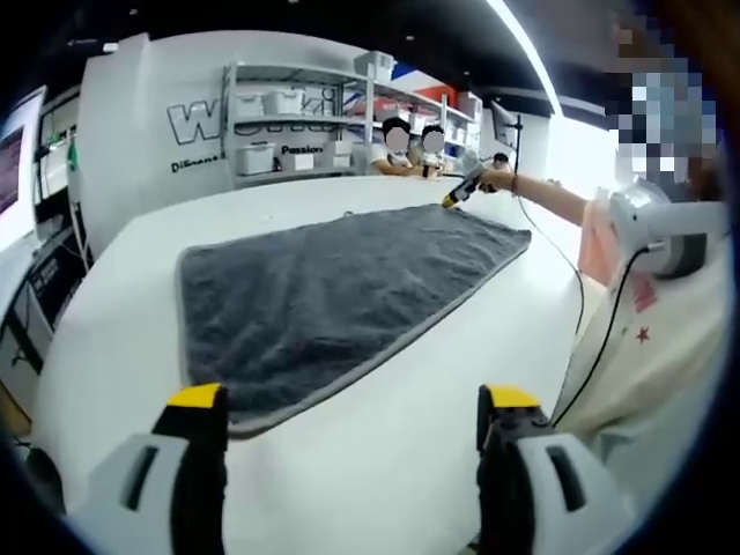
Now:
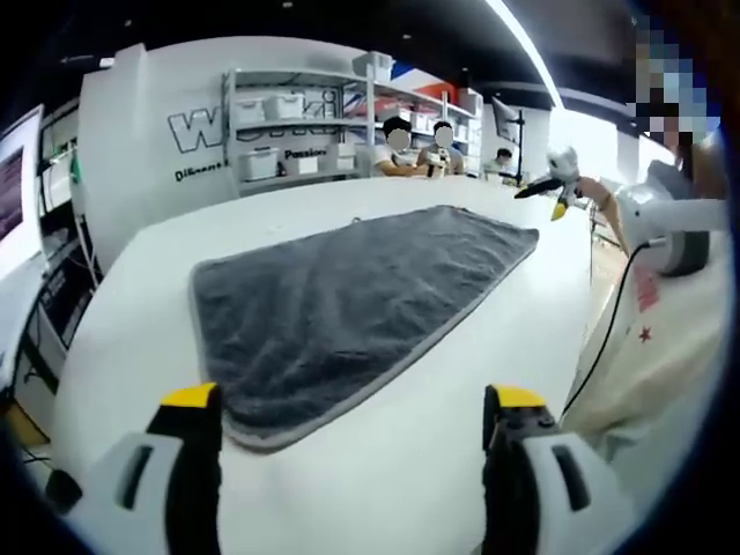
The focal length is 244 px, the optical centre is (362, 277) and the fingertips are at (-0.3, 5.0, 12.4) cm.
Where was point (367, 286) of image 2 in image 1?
[353, 275]
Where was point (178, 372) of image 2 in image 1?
[159, 355]
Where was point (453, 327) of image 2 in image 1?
[440, 320]
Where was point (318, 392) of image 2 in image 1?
[296, 378]
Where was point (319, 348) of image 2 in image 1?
[300, 334]
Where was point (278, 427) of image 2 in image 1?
[252, 412]
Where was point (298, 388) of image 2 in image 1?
[276, 372]
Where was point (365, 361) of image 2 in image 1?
[347, 348]
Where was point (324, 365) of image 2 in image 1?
[304, 351]
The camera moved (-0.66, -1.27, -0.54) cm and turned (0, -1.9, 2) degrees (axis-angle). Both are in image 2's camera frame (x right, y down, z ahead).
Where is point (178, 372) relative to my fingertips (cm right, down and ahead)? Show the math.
Match in image 1: (159, 355)
Lens distortion: too large to triangulate
Depth ≈ 17.4 cm
Right of the camera ≈ -18.0 cm
Down from the camera ≈ 9.4 cm
Offset = (right, down, depth) − fingertips = (-18.0, 9.4, 17.4) − (-0.3, 5.0, 12.4) = (-17.7, 4.4, 5.0) cm
Between the fingers? no
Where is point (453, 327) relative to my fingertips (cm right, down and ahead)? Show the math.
Match in image 1: (440, 320)
Lens distortion: too large to triangulate
Depth ≈ 24.5 cm
Right of the camera ≈ 9.8 cm
Down from the camera ≈ 5.4 cm
Offset = (right, down, depth) − fingertips = (9.8, 5.4, 24.5) − (-0.3, 5.0, 12.4) = (10.1, 0.4, 12.1) cm
Between the fingers? no
